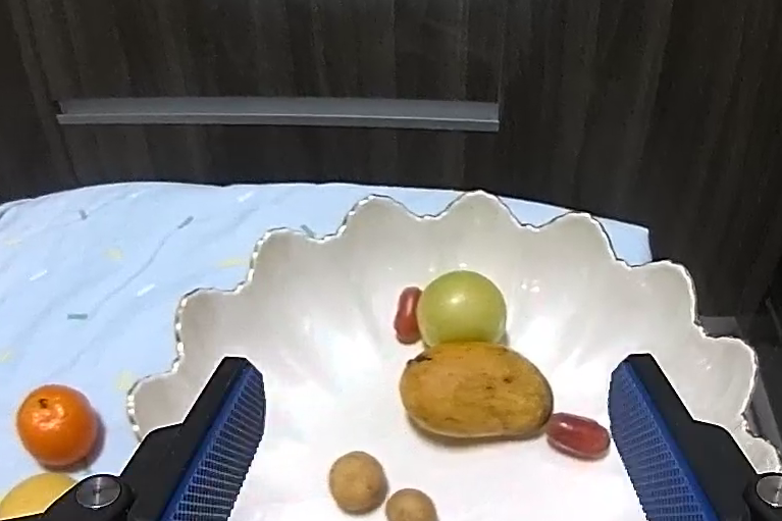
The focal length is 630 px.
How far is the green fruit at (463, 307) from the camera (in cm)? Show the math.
True size: about 4.9 cm
Opposite edges: (415, 312), (505, 304)
Size in the image = sqrt((505 - 415)^2 + (312 - 304)^2) = 90 px
Distance = focal length * true size / size in the image = 630 * 4.9 / 90 = 34.3 cm
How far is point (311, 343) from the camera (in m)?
0.346
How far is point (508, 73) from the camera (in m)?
0.691
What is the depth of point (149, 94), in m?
0.726
